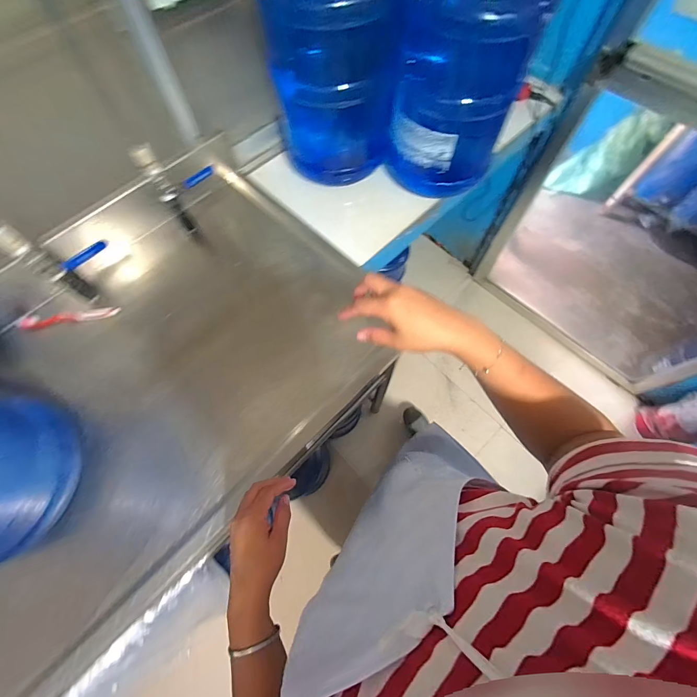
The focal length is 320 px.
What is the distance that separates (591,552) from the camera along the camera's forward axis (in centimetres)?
18.8

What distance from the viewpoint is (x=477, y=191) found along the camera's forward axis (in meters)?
1.346

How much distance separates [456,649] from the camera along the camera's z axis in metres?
0.186

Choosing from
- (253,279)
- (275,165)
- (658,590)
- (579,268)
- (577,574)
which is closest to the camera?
(658,590)

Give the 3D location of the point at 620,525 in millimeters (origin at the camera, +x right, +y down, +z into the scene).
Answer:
(162, 105, 192)

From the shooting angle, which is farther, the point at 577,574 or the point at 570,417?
the point at 570,417

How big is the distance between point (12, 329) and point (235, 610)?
707mm

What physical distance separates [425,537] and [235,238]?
0.925 m

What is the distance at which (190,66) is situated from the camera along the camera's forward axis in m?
0.725

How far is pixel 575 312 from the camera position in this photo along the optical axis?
1663 mm

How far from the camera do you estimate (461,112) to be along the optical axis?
0.659 meters

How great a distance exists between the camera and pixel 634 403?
140.5 cm

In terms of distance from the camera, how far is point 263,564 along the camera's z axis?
1.208ft

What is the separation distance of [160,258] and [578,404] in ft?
2.703

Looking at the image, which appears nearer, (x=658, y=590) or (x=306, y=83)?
(x=658, y=590)

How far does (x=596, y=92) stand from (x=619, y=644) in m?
1.198

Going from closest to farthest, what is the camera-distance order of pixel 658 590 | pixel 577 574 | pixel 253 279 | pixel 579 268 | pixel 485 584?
pixel 658 590, pixel 577 574, pixel 485 584, pixel 253 279, pixel 579 268

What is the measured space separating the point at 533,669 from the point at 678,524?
0.110 m

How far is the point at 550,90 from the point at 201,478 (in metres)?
1.287

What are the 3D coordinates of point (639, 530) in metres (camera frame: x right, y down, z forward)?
(0.165, 0.103, 0.183)

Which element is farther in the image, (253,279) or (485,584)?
(253,279)

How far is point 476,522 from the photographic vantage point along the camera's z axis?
0.822ft

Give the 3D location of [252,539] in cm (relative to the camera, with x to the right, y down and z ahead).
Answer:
(-11.1, 22.1, 37.3)
